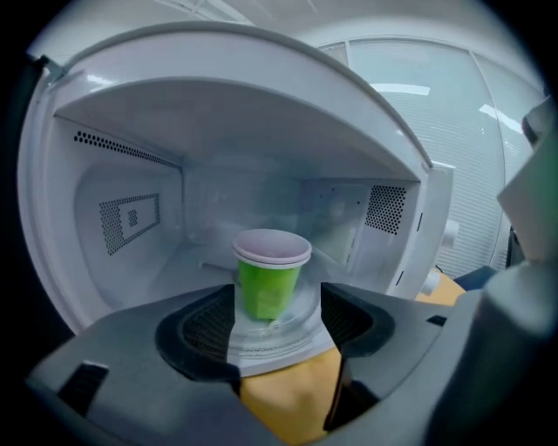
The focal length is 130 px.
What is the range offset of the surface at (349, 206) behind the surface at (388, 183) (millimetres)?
Around 64 mm.

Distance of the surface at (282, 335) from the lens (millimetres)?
Around 118 mm.

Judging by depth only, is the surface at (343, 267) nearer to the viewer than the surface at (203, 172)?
Yes.

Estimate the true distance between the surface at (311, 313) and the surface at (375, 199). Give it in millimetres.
Around 172 mm.

